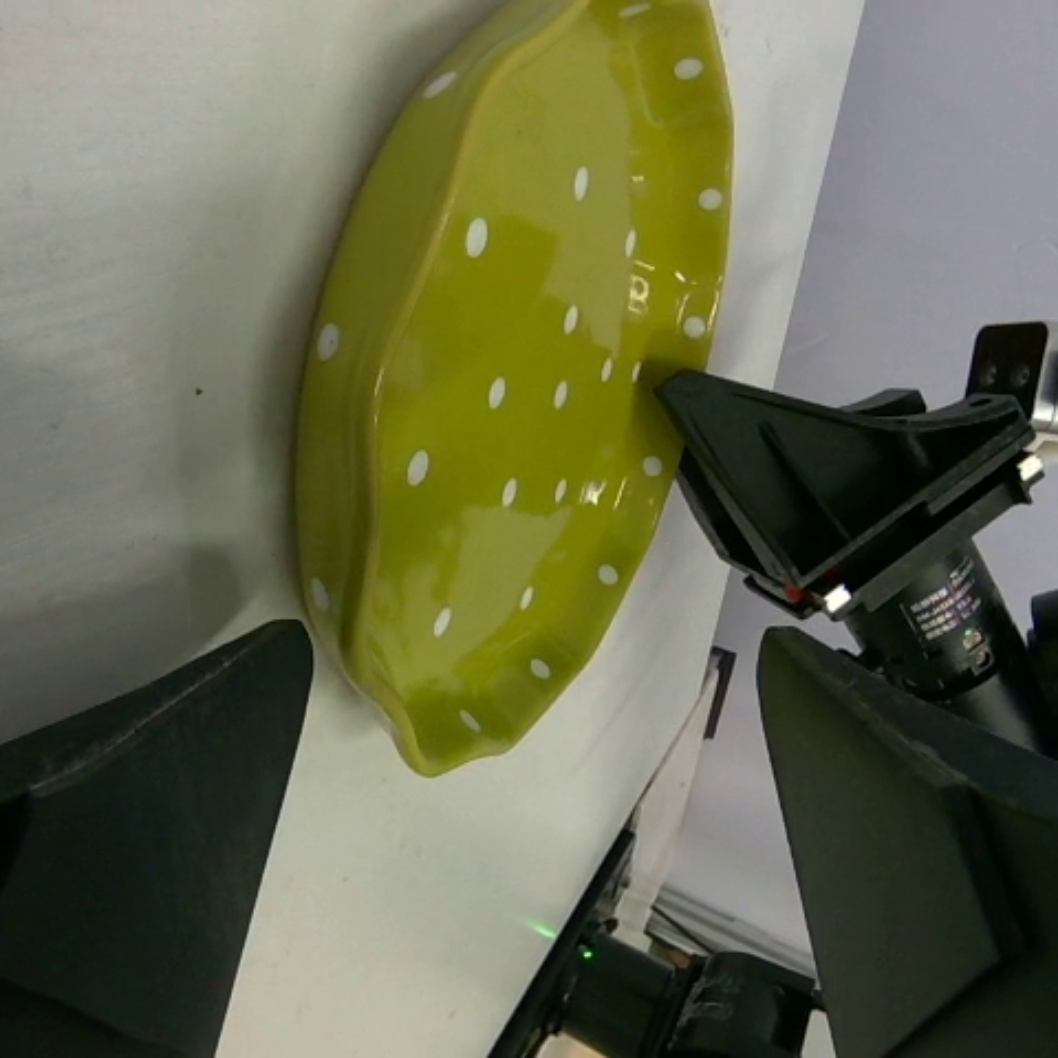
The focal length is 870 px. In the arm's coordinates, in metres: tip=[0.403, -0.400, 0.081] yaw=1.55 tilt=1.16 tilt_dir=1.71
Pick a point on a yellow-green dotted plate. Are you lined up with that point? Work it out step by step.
Yellow-green dotted plate: at (534, 254)
Going straight down, the gripper lands at: (303, 561)
Error right in the image ≈ 0.077 m
Error up in the image ≈ 0.032 m
Image right, in the arm's axes = (cos(yaw), sin(yaw)) = (cos(1.55), sin(1.55)) = (0.021, 1.000)
Image up, in the arm's axes = (-sin(yaw), cos(yaw)) = (-1.000, 0.021)
Move = error right × image right + error up × image up = 0.077 × (0.021, 1.000) + 0.032 × (-1.000, 0.021) = (-0.030, 0.078) m
New position = tip + move = (0.403, -0.400) + (-0.030, 0.078) = (0.373, -0.322) m
Length of the move = √((-0.030)² + 0.078²) = 0.084 m
Lined up (within 0.02 m)? 0.084 ≥ 0.02, so no
